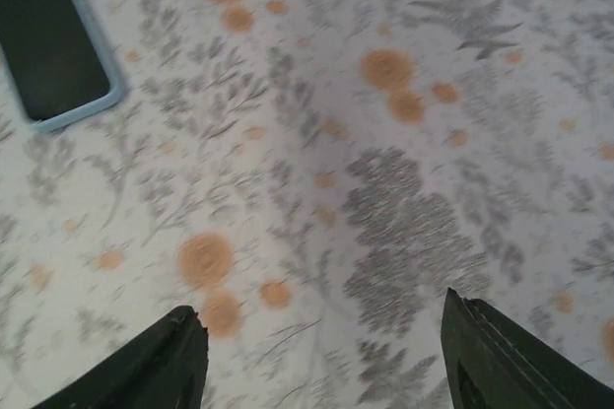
(1) How far in the gripper's pointing direction does the light-blue phone case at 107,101 lie beyond the fingertips, in inches? Roughly is fine.
Solution: 10 inches from the fingertips.
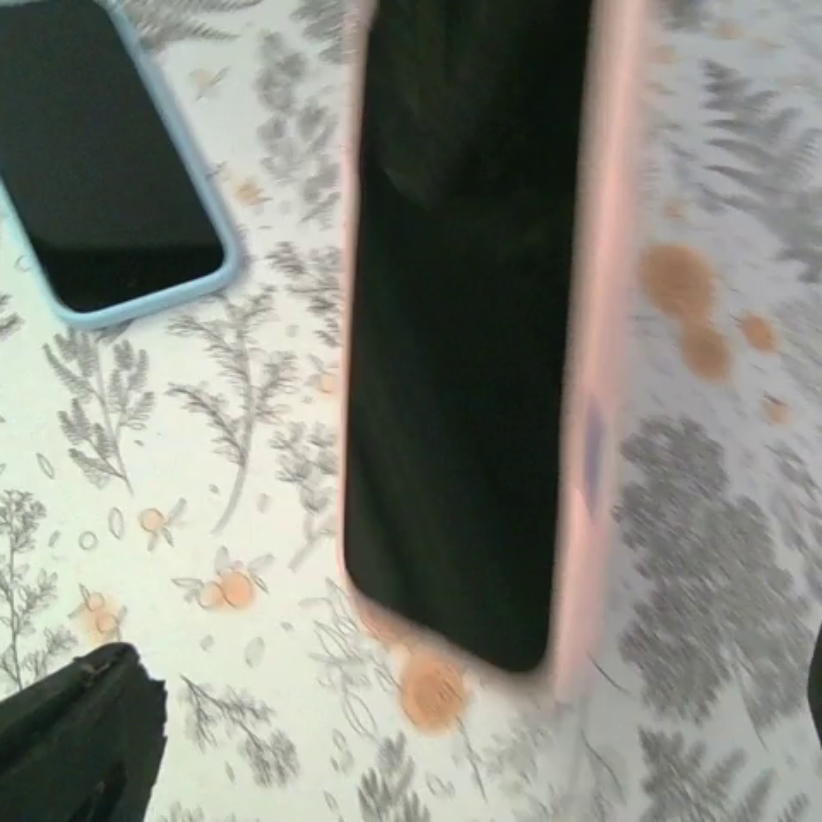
(2) How far in the gripper's pointing direction does the close phone case at 208,283 lie beyond the fingertips, in inches? Roughly is fine.
Solution: 9 inches from the fingertips.
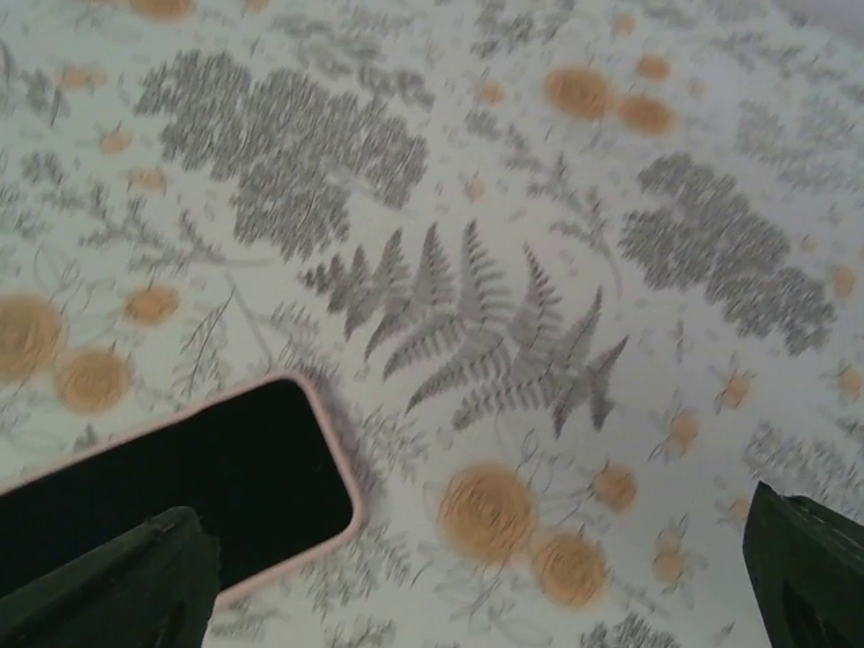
(3) How far in the gripper's pointing direction does the pink phone case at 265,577 lie beyond the fingertips, in inches? Roughly is fine.
Solution: 3 inches from the fingertips.
